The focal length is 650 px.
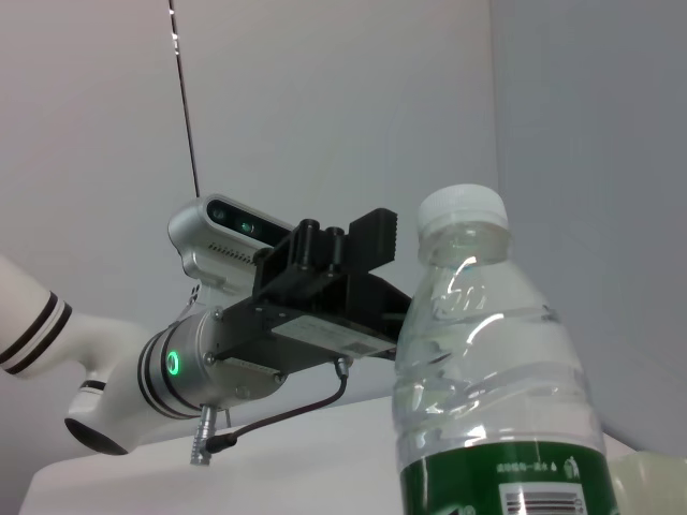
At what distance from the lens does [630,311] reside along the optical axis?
0.64 metres

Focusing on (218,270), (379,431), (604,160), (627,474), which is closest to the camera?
(218,270)

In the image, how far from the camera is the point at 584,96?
26.15 inches

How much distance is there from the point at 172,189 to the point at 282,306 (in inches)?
21.80

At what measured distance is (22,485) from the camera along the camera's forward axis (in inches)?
29.54

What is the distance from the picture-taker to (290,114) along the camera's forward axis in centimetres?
76.8

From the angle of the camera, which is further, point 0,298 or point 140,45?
point 140,45

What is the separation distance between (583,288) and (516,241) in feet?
0.48

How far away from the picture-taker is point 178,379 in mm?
349

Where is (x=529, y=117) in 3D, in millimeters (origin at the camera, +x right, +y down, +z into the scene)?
(211, -167, 772)

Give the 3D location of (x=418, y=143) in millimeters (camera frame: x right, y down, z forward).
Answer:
(85, -146, 820)

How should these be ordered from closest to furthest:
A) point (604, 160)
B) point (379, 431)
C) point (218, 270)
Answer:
point (218, 270)
point (604, 160)
point (379, 431)

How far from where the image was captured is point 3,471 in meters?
0.75

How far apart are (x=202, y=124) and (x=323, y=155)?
14.6cm

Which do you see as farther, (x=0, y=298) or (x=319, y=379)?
(x=319, y=379)

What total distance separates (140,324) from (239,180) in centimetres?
20.5

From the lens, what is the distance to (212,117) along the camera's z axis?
0.75m

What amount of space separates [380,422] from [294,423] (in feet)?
0.35

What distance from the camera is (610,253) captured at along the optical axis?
2.174ft

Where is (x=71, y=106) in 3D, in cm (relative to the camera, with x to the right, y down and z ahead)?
(-30.1, -16.4, 70.7)

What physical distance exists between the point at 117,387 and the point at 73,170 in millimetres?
382

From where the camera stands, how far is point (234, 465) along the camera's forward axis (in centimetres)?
69.9

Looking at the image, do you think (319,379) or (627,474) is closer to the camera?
(627,474)
